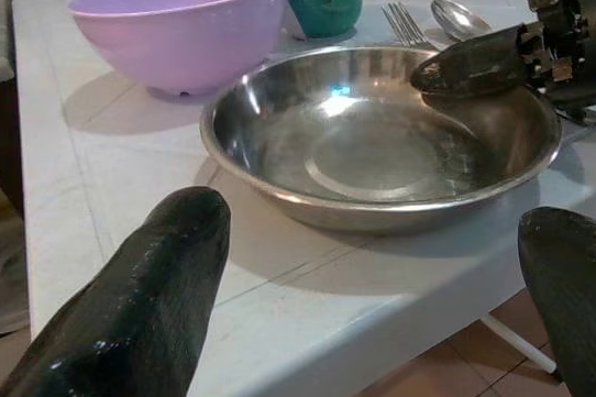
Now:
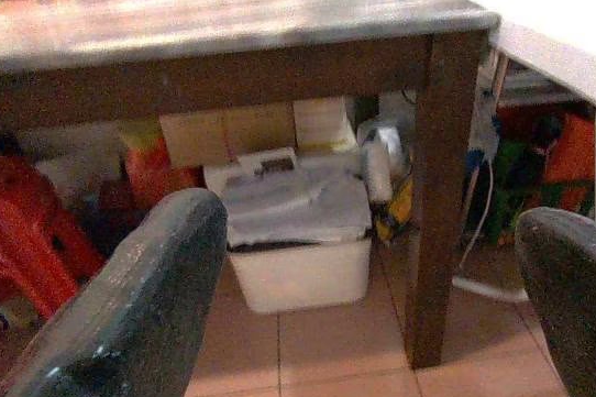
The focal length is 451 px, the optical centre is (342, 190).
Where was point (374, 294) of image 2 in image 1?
hidden
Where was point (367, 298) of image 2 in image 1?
hidden
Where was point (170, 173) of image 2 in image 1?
out of view
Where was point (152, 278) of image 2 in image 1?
on the gripper
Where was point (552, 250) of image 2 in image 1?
on the gripper
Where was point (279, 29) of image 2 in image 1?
out of view
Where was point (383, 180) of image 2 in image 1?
hidden
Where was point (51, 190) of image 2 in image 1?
out of view
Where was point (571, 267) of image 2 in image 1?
on the gripper
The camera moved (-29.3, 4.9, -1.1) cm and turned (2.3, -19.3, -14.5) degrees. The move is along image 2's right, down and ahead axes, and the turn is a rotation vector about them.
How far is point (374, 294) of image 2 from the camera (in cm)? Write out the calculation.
Same point in image 1: hidden, so can't triangulate
Depth ≈ 108.7 cm
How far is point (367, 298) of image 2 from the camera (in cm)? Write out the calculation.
Same point in image 1: hidden, so can't triangulate
Depth ≈ 107.8 cm
